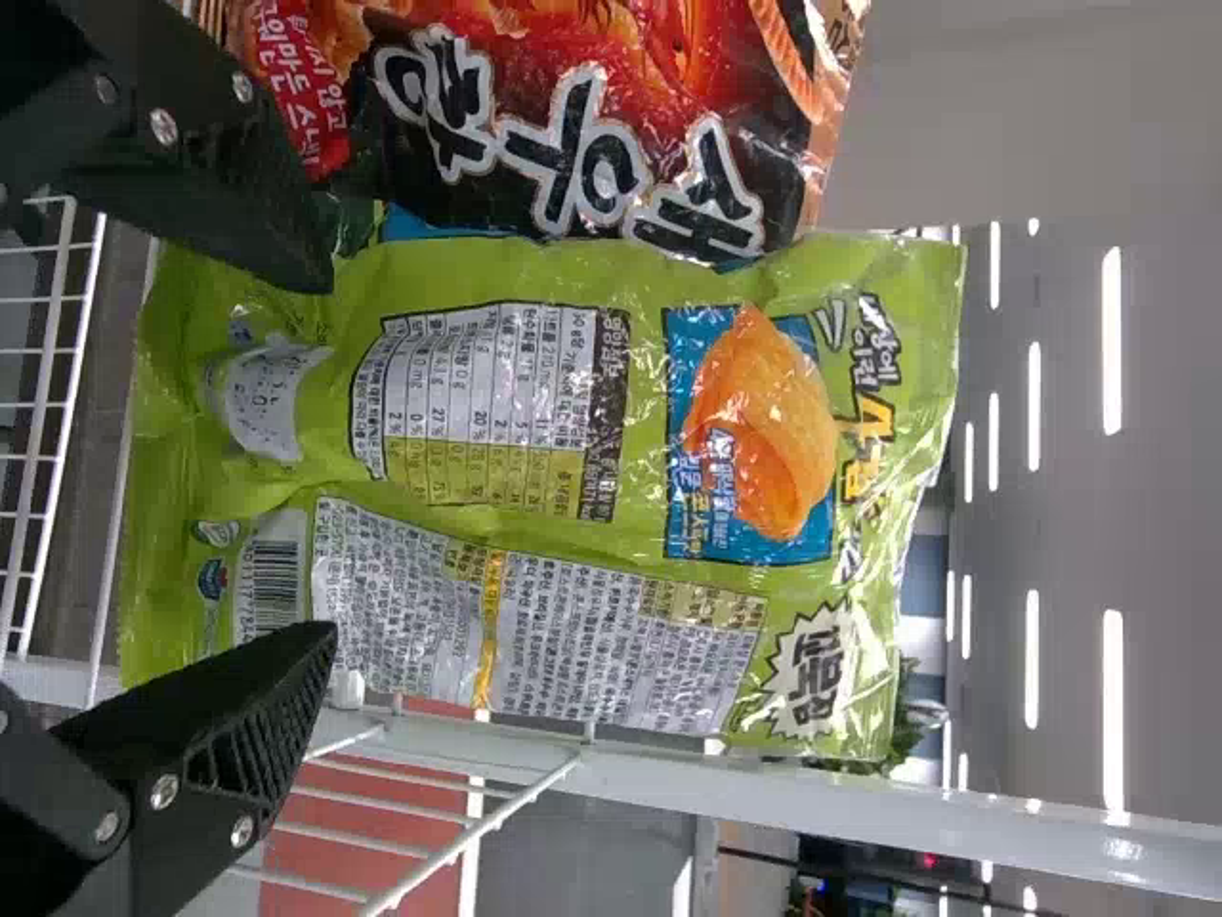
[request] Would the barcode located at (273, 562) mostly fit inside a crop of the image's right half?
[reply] No.
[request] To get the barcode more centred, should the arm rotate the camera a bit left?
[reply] Yes.
